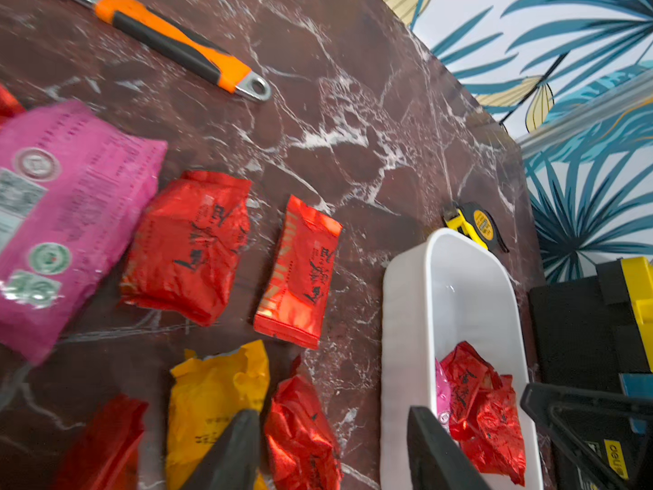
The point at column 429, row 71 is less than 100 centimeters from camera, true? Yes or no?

yes

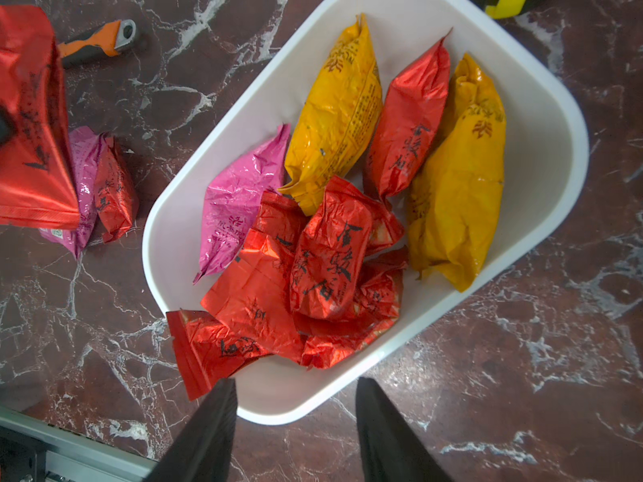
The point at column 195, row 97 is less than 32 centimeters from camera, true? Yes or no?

yes

